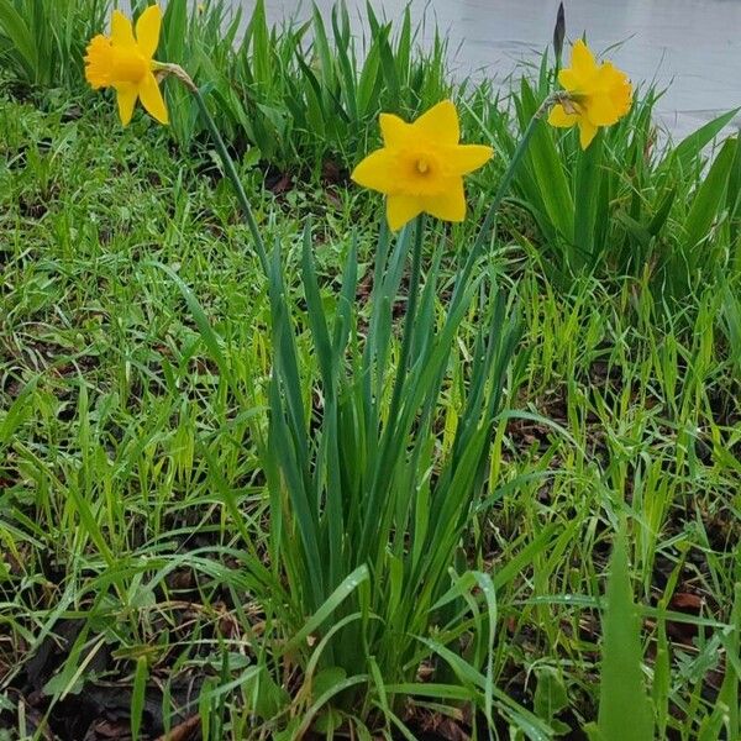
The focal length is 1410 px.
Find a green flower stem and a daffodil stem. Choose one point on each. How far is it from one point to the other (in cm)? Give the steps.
Green flower stem: pixel (397, 392), depth: about 98.9 cm
Daffodil stem: pixel (409, 315), depth: about 98.9 cm
Offset in the image plane: about 5.5 cm
Depth offset = 98.9 - 98.9 = 0.0 cm
Distance = sqrt(offset in the image plane^2 + depth offset^2) = sqrt(5.5^2 + 0.0^2) = 5.5 cm
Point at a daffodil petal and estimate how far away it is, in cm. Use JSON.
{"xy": [153, 99], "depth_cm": 94.3}
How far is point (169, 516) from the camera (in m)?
1.29
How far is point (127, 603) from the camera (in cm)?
110.7
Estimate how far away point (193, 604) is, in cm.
115.2
